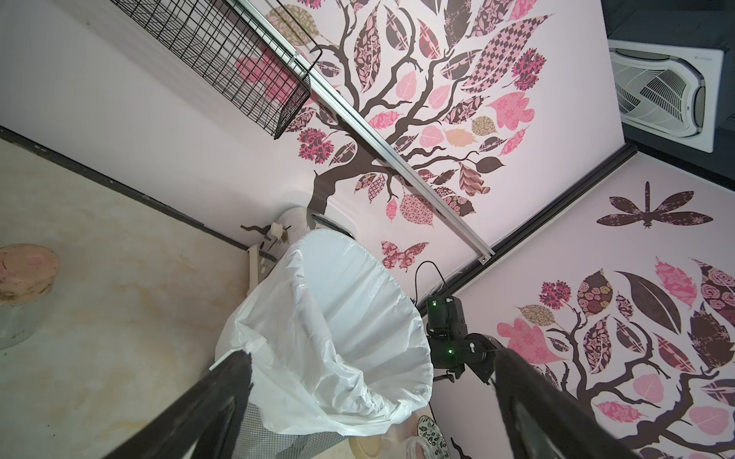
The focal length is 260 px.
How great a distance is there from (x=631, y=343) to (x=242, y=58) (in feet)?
3.435

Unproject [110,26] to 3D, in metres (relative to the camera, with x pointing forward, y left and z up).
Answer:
(0.392, 0.400, 0.279)

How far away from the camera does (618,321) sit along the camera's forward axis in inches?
26.19

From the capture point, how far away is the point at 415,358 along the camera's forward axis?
403 millimetres

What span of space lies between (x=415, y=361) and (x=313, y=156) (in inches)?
18.14

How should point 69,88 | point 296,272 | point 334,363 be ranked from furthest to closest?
point 69,88
point 296,272
point 334,363

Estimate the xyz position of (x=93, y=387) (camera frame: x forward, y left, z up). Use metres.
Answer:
(0.314, 0.341, -0.193)

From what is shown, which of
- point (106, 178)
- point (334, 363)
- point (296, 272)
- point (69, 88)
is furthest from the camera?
point (106, 178)

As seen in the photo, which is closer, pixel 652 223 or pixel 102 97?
pixel 102 97

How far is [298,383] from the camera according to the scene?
258 millimetres

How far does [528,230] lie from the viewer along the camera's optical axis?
0.917 m

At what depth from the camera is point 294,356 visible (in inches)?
10.27

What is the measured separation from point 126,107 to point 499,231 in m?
1.048

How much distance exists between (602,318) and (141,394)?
0.998 meters

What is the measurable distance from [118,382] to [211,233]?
31.4cm

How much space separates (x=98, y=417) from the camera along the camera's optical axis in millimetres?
303

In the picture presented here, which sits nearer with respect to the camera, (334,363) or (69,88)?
(334,363)

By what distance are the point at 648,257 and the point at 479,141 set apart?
53.1 centimetres

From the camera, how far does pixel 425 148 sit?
67.6 centimetres

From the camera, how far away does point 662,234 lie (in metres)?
0.680

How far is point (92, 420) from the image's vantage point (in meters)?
0.299

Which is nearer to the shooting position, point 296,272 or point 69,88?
point 296,272

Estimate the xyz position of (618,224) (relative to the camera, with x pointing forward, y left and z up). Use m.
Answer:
(0.757, -0.737, -0.012)
